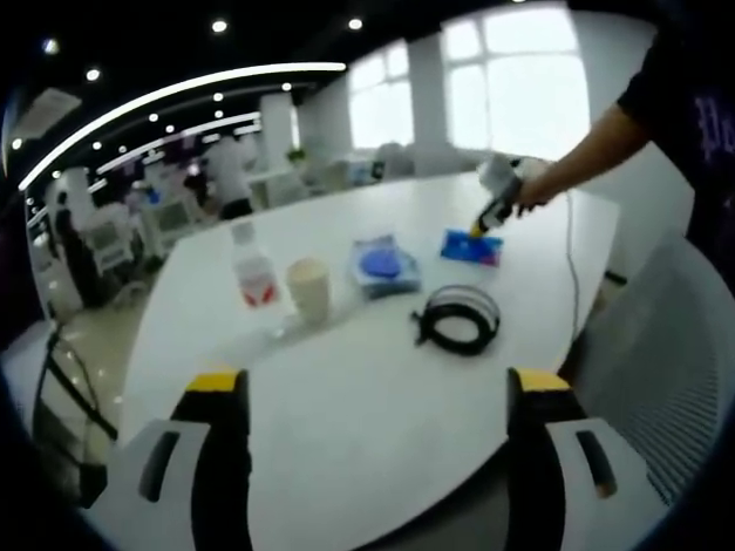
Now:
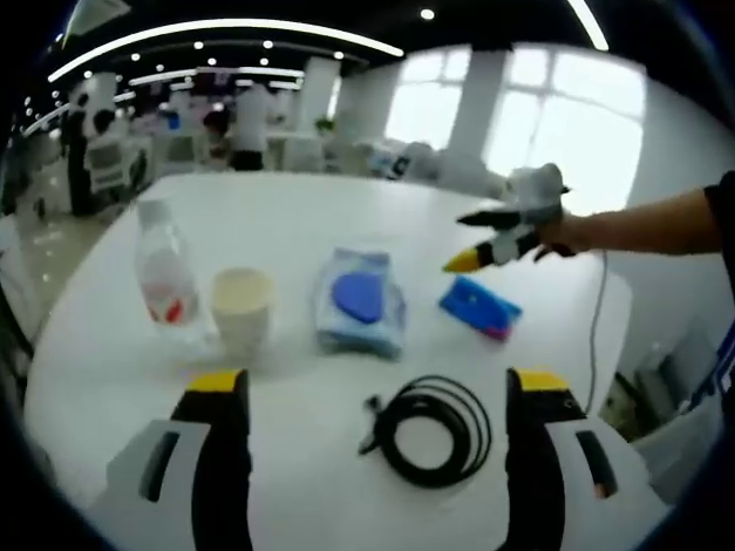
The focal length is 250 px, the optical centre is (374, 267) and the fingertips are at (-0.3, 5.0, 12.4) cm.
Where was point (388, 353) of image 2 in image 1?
[413, 288]
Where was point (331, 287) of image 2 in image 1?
[359, 264]
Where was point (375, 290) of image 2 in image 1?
[391, 257]
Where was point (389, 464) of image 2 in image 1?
[439, 346]
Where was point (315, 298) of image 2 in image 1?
[351, 272]
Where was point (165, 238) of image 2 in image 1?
[256, 247]
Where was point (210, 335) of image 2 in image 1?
[288, 314]
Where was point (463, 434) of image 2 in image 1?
[482, 321]
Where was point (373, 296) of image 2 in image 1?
[390, 260]
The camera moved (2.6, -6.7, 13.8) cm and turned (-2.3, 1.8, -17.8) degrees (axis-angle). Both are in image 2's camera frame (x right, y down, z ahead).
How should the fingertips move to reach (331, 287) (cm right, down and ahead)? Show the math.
Match in image 1: (359, 264)
Lens distortion: small
With the camera's turn undone = (359, 264) rotated by (2.3, -1.8, 17.8) degrees = (354, 248)
Parallax in y = 248 - 287 = -39 px
Pixels from centre = 248 - 267 = -19 px
Depth = (focal length × move down - pixels from centre × move ahead) / parallax = (250 × (-6.7) - (-19) × 13.8) / (-39) = (-1675 - (-262.2)) / (-39) = -1412.8 / (-39) = 36.2 cm
Right of the camera = (x - centre x) × depth / focal length = (331 - 374) × 36.2 / 250 = -6.2 cm
Down from the camera = (y - centre y) × depth / focal length = (287 - 267) × 36.2 / 250 = 2.9 cm
Offset = (right, down, depth) - fingertips = (-6.2, 2.9, 36.2) - (-0.3, 5.0, 12.4) = (-5.9, -2.1, 23.8) cm
Would closing now pinch that exact spot? no
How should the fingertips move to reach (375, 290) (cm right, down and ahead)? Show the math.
Match in image 1: (391, 257)
Lens distortion: small
With the camera's turn undone = (391, 257) rotated by (2.3, -1.8, 17.8) degrees = (387, 252)
Parallax in y = 252 - 290 = -38 px
Pixels from centre = 252 - 267 = -15 px
Depth = (focal length × move down - pixels from centre × move ahead) / parallax = (250 × (-6.7) - (-15) × 13.8) / (-38) = (-1675 - (-207)) / (-38) = -1468 / (-38) = 38.6 cm
Right of the camera = (x - centre x) × depth / focal length = (375 - 374) × 38.6 / 250 = 0.2 cm
Down from the camera = (y - centre y) × depth / focal length = (290 - 267) × 38.6 / 250 = 3.6 cm
Offset = (right, down, depth) - fingertips = (0.2, 3.6, 38.6) - (-0.3, 5.0, 12.4) = (0.5, -1.4, 26.2) cm
Would closing now pinch that exact spot? no
